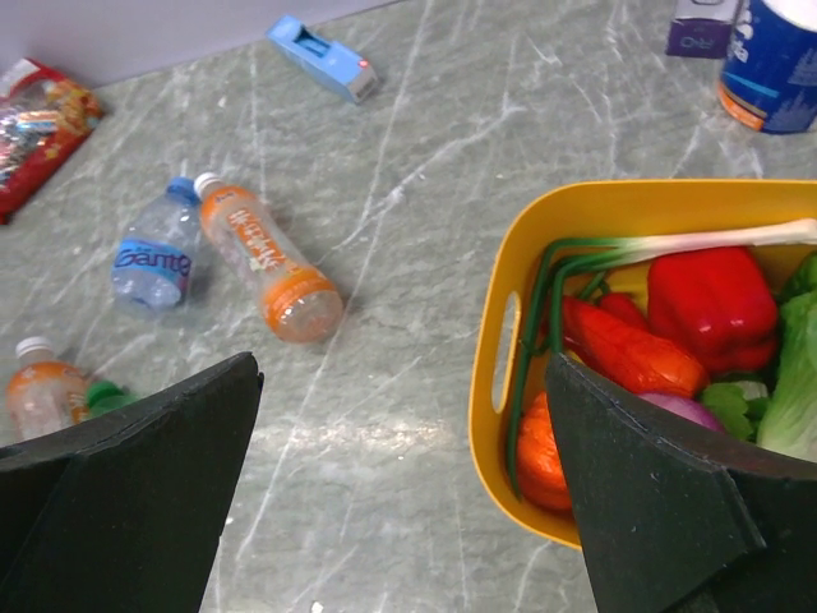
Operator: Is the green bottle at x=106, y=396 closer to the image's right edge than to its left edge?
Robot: no
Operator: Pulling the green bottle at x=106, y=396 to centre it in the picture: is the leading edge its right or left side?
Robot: right
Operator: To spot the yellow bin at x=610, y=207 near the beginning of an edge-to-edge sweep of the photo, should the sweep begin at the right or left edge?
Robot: right
